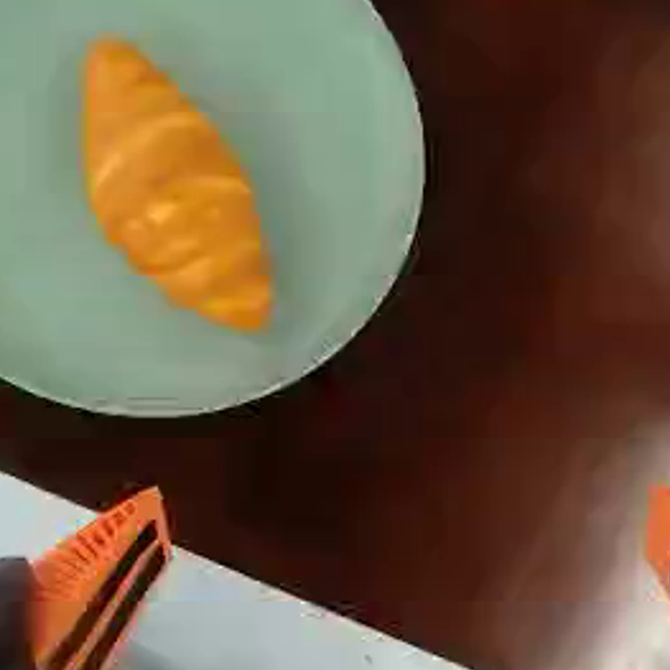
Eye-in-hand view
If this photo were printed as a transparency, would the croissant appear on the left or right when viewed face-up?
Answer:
left
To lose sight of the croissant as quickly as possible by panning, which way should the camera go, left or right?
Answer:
right
